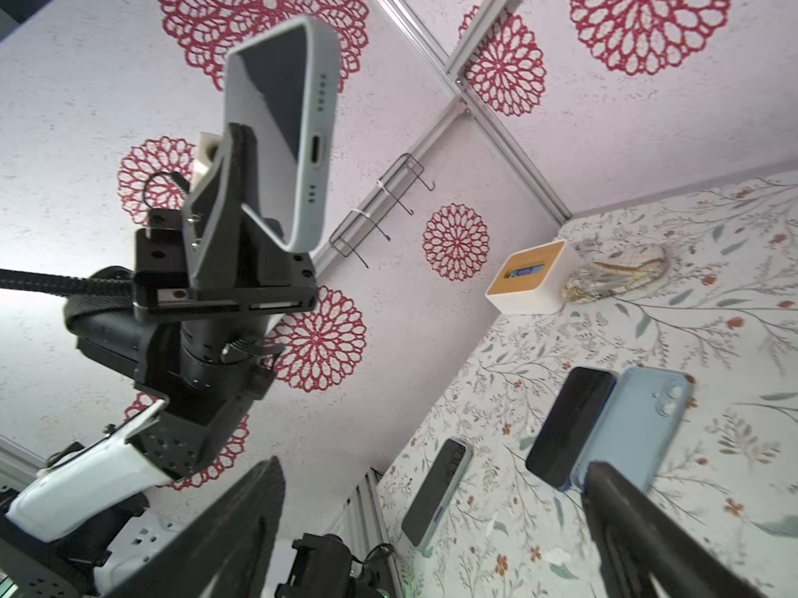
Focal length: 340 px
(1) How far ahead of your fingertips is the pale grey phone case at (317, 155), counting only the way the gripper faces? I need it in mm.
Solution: 59
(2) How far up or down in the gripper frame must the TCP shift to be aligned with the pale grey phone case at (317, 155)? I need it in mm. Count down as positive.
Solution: -75
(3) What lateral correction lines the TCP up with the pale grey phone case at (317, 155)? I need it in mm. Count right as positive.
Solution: -38
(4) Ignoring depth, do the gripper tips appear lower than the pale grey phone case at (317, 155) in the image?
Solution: yes
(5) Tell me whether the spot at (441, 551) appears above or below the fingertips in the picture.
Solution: below
